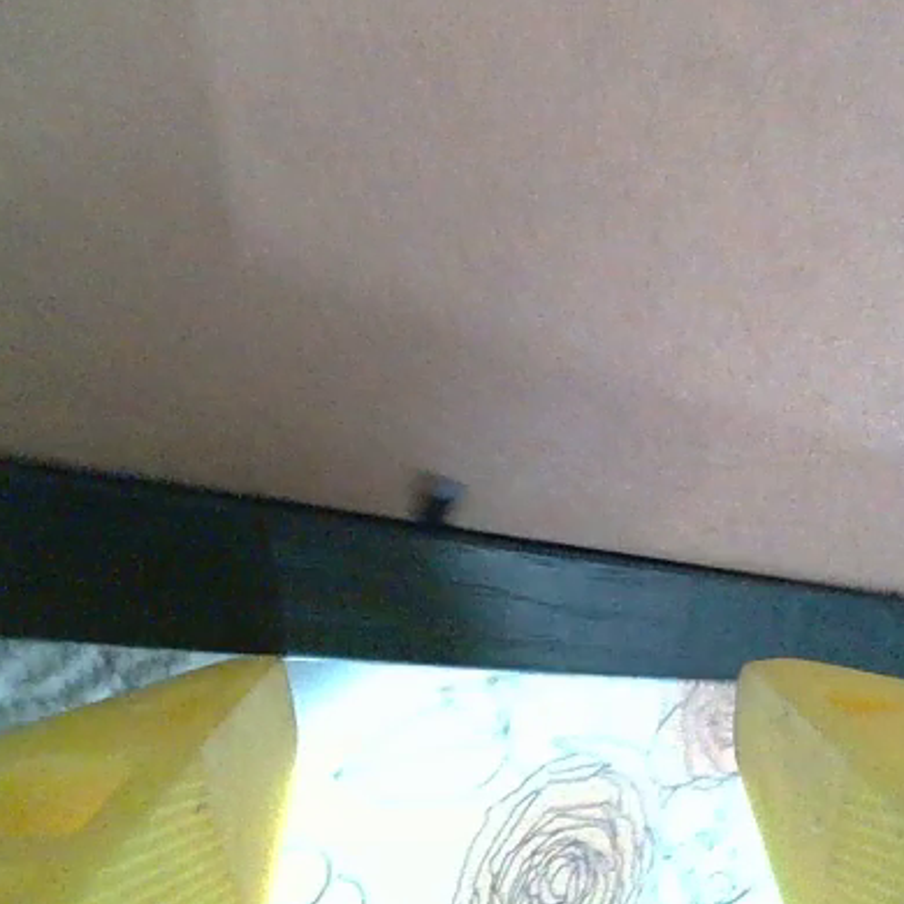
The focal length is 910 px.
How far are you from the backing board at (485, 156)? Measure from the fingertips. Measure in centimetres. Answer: 6.9 centimetres
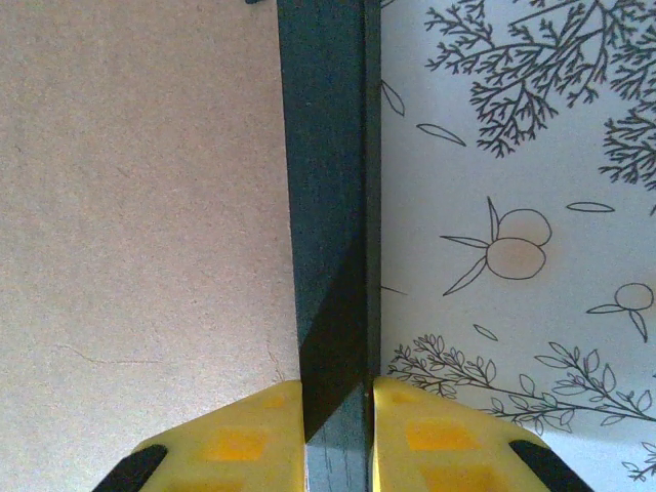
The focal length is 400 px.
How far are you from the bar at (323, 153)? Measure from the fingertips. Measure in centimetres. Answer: 5.6 centimetres
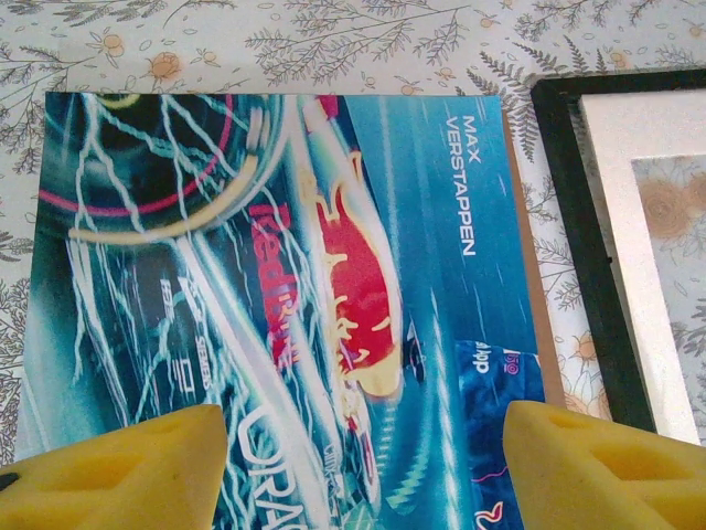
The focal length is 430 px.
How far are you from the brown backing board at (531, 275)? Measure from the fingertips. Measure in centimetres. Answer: 22.1 centimetres
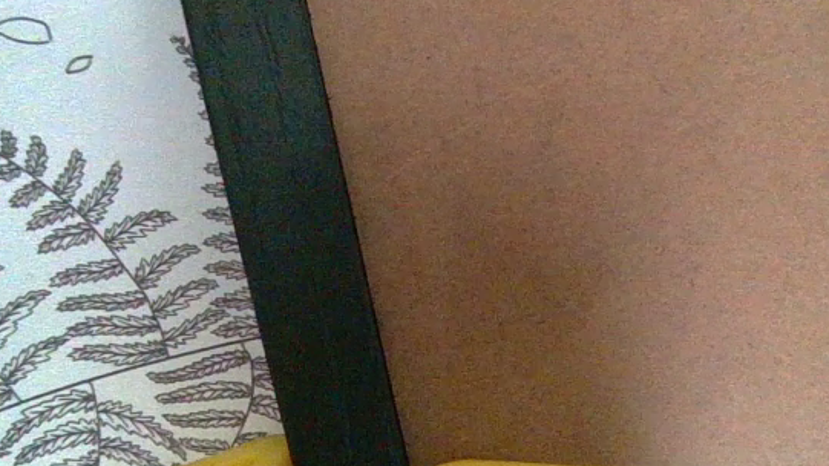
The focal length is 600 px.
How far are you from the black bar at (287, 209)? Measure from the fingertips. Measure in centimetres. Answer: 4.6 centimetres
